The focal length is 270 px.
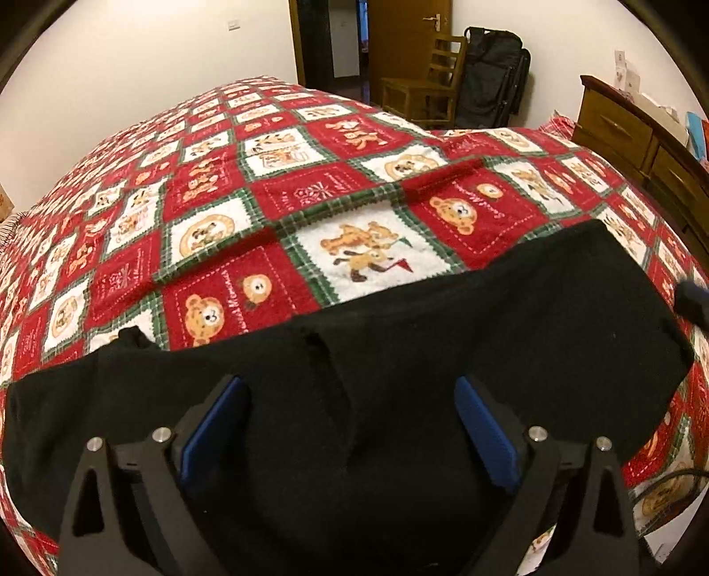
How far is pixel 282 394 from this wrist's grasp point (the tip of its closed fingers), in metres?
0.036

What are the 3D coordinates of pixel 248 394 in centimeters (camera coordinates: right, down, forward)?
(-4.1, 3.9, 10.4)

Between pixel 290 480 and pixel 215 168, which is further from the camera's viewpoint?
pixel 215 168

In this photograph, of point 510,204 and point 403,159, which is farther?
point 403,159

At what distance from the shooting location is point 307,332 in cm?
12.0

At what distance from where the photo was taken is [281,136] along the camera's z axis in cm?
30.6

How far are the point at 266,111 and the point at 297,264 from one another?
16.27 inches

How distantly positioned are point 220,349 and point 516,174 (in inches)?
10.94

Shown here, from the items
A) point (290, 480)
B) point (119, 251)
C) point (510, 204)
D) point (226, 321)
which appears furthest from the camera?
point (119, 251)

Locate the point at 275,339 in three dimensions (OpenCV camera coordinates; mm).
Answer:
(-33, 17, 121)

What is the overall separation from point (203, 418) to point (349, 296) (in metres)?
0.101

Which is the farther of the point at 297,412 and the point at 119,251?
the point at 119,251

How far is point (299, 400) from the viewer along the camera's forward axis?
0.347 ft

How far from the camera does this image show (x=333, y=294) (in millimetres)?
153

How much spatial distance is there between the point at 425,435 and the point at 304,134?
356mm

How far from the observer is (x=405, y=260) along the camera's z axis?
0.163 meters

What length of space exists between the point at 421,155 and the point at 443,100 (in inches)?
72.58

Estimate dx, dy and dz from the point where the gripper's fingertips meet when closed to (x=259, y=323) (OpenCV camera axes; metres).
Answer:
(-0.049, -0.023, 0.016)

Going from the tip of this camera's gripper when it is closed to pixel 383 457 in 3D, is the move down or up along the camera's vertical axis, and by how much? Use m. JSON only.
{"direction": "down", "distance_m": 0.027}

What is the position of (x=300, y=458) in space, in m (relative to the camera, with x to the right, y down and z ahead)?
(-0.019, 0.063, 0.095)

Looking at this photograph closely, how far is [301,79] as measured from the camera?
5.493ft

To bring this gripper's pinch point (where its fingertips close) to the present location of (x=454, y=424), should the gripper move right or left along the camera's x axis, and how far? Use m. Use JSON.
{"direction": "right", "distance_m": 0.045}

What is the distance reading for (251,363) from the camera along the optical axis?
0.113 meters

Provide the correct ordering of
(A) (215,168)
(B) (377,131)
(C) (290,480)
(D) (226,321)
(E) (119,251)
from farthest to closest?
(B) (377,131) → (A) (215,168) → (E) (119,251) → (D) (226,321) → (C) (290,480)

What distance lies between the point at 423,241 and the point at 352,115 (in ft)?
0.982

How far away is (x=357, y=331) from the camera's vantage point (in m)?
0.116

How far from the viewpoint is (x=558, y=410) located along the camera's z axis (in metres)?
0.089
